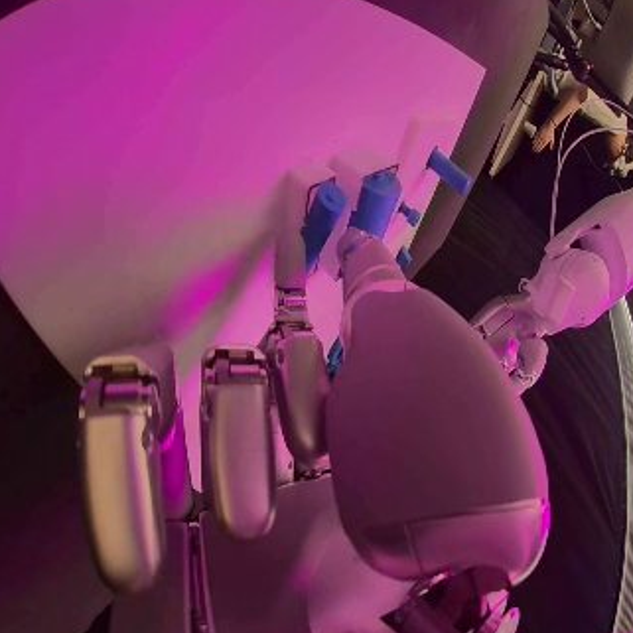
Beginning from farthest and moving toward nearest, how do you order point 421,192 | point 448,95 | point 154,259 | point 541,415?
point 541,415 > point 421,192 > point 448,95 > point 154,259

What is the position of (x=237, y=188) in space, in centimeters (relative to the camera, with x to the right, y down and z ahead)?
(-3.1, -4.0, 9.8)

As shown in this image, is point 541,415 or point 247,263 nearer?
point 247,263

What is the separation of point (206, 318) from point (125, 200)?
6.7cm

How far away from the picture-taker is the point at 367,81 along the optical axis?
0.371 ft

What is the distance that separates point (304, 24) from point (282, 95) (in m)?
0.023

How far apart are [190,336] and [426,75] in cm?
19.8

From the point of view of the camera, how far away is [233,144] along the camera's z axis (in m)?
0.085

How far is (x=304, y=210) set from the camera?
4.64 inches

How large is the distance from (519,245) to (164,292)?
2343 mm

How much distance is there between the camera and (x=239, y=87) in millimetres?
74

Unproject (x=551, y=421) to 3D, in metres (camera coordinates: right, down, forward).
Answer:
(1.203, 0.431, 0.992)

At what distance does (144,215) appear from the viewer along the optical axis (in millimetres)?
74

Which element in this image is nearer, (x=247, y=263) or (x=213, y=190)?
(x=213, y=190)

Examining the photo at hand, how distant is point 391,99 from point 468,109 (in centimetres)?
18.9

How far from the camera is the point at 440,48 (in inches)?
5.37

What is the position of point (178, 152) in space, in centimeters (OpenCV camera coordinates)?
(-4.4, -4.1, 7.2)

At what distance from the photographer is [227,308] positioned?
0.136 meters

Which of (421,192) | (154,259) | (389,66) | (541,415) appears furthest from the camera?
(541,415)

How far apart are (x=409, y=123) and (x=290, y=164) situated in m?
0.110

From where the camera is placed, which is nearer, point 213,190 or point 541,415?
point 213,190

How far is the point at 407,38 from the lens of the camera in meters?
0.111

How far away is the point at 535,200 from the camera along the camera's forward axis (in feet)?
5.755
